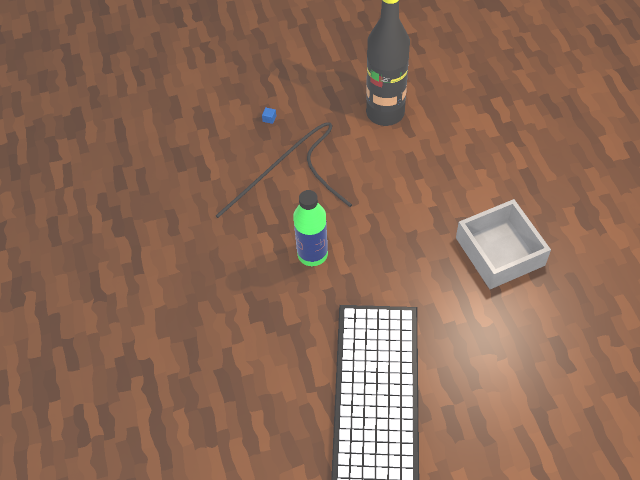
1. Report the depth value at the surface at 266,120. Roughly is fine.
163 centimetres
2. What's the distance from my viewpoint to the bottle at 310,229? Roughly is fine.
135 centimetres
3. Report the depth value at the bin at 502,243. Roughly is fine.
146 centimetres
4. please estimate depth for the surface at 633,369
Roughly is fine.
132 centimetres
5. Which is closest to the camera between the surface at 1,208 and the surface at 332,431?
the surface at 332,431
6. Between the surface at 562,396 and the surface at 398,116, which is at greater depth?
the surface at 398,116
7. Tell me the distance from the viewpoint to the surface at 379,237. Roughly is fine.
148 centimetres
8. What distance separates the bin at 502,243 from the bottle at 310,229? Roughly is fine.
35 centimetres
